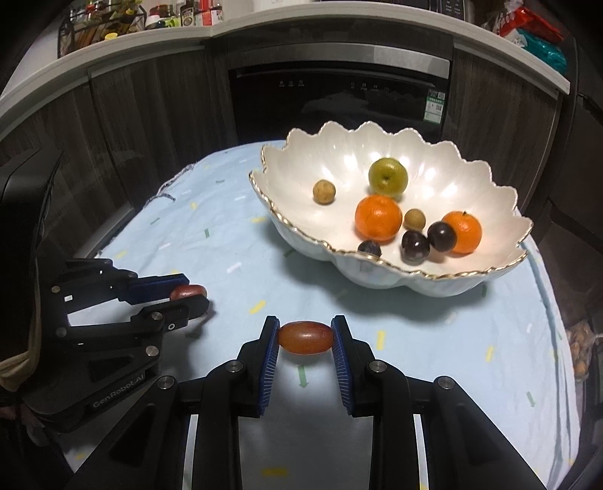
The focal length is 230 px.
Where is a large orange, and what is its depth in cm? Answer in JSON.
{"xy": [377, 218], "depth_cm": 19.3}
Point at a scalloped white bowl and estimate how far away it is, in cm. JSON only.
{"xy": [444, 182], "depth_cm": 25.8}
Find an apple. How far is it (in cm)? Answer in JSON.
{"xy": [388, 176], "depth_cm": 23.3}
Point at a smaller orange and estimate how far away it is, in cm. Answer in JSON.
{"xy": [466, 225], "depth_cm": 17.4}
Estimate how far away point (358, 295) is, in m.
0.181
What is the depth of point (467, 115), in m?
0.369
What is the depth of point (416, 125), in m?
0.449
